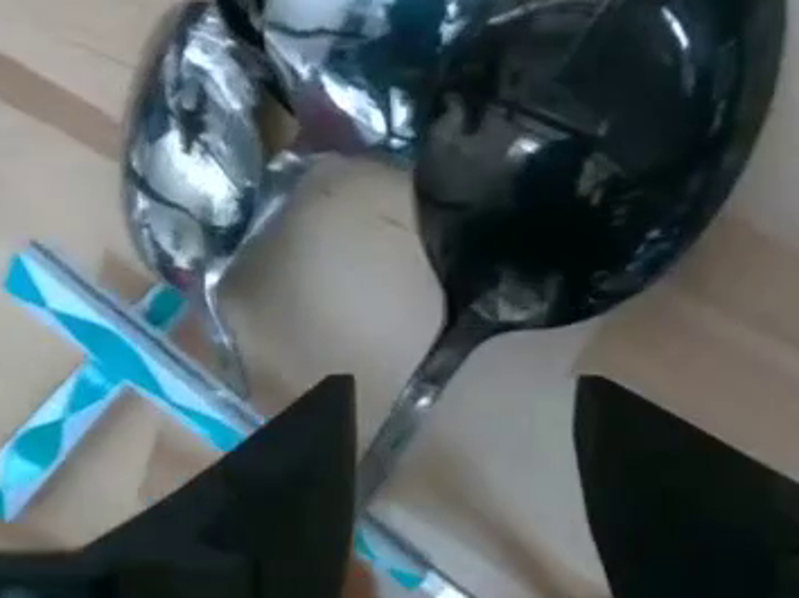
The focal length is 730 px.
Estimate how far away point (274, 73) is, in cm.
11.8
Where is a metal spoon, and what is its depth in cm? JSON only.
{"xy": [608, 77], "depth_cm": 8.9}
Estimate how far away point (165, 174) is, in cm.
13.0
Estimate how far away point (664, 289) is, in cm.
11.9
